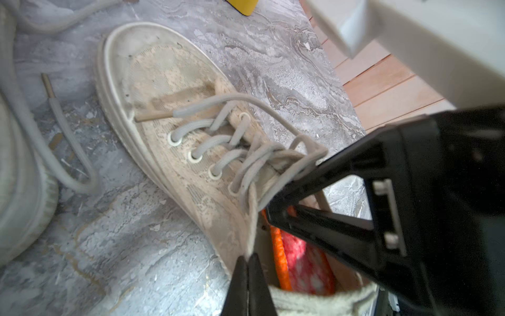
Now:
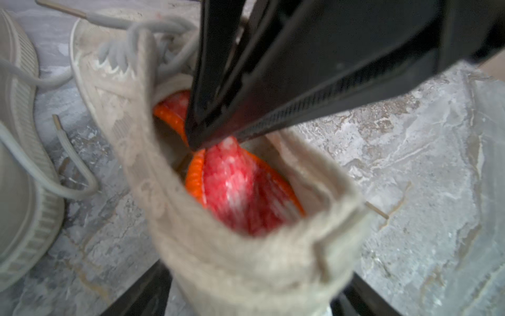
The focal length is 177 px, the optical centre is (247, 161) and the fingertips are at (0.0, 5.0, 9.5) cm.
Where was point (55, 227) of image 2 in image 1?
[52, 214]
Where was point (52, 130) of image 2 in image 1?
[40, 92]
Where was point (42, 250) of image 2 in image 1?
[36, 236]
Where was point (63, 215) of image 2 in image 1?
[57, 201]
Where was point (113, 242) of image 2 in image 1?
[108, 235]
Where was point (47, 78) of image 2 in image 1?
[33, 15]
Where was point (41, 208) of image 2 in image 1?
[45, 197]
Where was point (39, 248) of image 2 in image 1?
[36, 235]
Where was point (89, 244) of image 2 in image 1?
[82, 234]
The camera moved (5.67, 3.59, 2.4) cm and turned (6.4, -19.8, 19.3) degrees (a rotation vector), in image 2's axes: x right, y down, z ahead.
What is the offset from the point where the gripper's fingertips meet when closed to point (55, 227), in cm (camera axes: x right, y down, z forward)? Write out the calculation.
Match in image 1: (52, 214)
Lens distortion: small
Without the rotation = (52, 214) rotated by (-6.4, 19.8, -19.3) degrees = (170, 263)
Disparity in x = 170 - 55 = 115 px
Pixels from centre = 170 - 247 = -77 px
Depth = (focal length × move right - pixels from centre × move ahead) / disparity = (177 × 5.67 - (-77) × 2.4) / 115 = (1003.59 - (-184.8)) / 115 = 1188.39 / 115 = 10.3 cm
Right of the camera ≈ -11.2 cm
Down from the camera ≈ 3.6 cm
Offset = (right, down, depth) - fingertips = (-11.2, 3.6, 10.3) - (0.0, 5.0, 9.5) = (-11.2, -1.4, 0.8) cm
Between the fingers? no
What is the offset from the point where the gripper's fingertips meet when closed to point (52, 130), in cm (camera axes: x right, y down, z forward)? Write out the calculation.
Match in image 1: (40, 92)
Lens distortion: small
Without the rotation = (40, 92) rotated by (-6.4, 19.8, -19.3) degrees = (143, 172)
Disparity in x = 143 - 52 = 91 px
Pixels from centre = 143 - 247 = -104 px
Depth = (focal length × move right - pixels from centre × move ahead) / disparity = (177 × 5.67 - (-104) × 2.4) / 91 = (1003.59 - (-249.6)) / 91 = 1253.19 / 91 = 13.8 cm
Right of the camera = (x - centre x) × depth / focal length = (52 - 247) × 13.8 / 177 = -15.2 cm
Down from the camera = (y - centre y) × depth / focal length = (130 - 161) × 13.8 / 177 = -2.4 cm
Offset = (right, down, depth) - fingertips = (-15.2, -2.4, 13.8) - (0.0, 5.0, 9.5) = (-15.2, -7.4, 4.3) cm
Between the fingers? no
